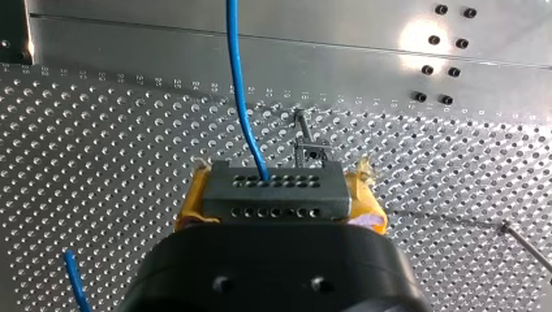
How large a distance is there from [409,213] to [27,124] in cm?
46.1

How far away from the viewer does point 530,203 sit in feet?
1.594

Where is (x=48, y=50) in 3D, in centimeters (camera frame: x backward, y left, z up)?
(-40.9, 23.6, 11.6)

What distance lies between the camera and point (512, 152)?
0.461 meters

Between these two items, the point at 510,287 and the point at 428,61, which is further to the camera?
the point at 510,287

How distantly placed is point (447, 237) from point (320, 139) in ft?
0.703

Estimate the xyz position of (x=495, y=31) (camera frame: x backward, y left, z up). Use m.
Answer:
(-0.409, -0.231, 0.135)

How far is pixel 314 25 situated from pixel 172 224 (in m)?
0.291

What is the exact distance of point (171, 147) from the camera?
456 millimetres

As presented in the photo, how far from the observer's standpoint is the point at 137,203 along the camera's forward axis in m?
0.477

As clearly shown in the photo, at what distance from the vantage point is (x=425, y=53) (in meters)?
0.418

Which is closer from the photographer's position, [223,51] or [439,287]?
[223,51]

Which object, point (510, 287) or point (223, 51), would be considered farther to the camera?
point (510, 287)

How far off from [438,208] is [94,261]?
1.458 feet

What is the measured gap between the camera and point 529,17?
0.404 metres

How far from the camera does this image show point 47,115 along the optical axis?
0.435m

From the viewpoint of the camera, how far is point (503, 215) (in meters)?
0.492
